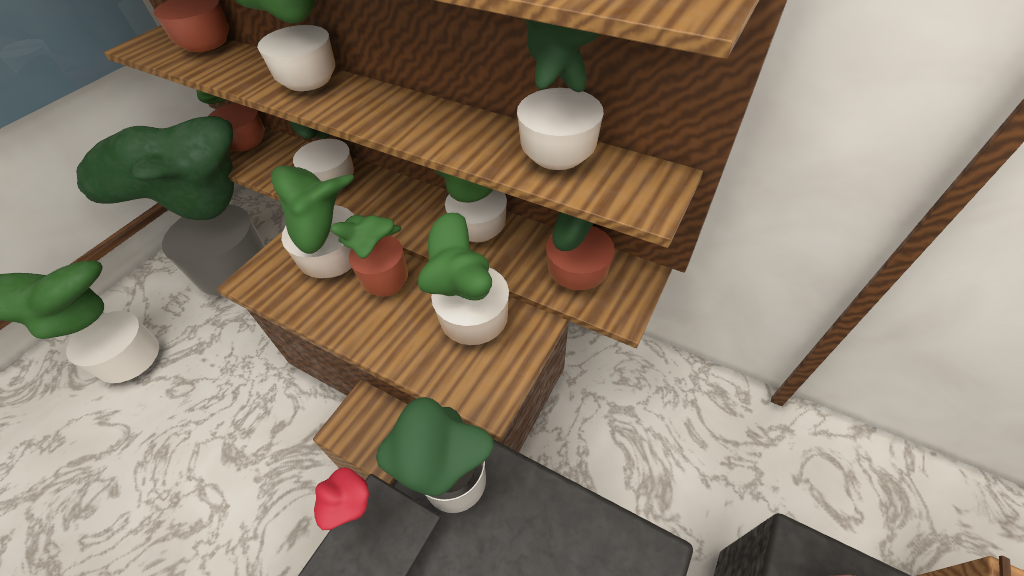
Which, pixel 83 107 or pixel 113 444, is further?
pixel 83 107

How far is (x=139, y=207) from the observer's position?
2.71 metres

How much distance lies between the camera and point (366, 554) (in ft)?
3.70

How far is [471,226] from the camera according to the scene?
5.939 ft

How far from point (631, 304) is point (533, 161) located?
632 mm

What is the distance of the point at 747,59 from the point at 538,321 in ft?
3.30

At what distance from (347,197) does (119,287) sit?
161.3 centimetres

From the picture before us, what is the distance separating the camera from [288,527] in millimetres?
1916

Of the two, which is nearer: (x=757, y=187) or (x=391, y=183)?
(x=757, y=187)

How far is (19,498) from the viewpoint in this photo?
6.635 ft

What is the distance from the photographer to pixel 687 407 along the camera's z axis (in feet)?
7.11

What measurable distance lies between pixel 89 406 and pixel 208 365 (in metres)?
0.52

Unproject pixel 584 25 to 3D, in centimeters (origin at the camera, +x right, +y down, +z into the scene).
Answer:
(14.4, -52.1, 97.1)

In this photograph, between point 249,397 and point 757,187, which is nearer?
point 757,187

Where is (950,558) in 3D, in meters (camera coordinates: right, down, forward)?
(1.589, 0.980, 1.772)

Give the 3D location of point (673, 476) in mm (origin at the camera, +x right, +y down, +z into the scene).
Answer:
(655, 765, 1985)

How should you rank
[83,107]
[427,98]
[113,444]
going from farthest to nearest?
[83,107], [113,444], [427,98]

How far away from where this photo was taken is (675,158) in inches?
56.48

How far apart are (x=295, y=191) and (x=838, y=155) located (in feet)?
5.44

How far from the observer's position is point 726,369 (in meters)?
2.28

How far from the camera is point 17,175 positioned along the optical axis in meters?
2.20

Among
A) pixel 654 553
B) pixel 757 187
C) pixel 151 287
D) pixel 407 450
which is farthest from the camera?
pixel 151 287

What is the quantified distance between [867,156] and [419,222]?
153.8 centimetres
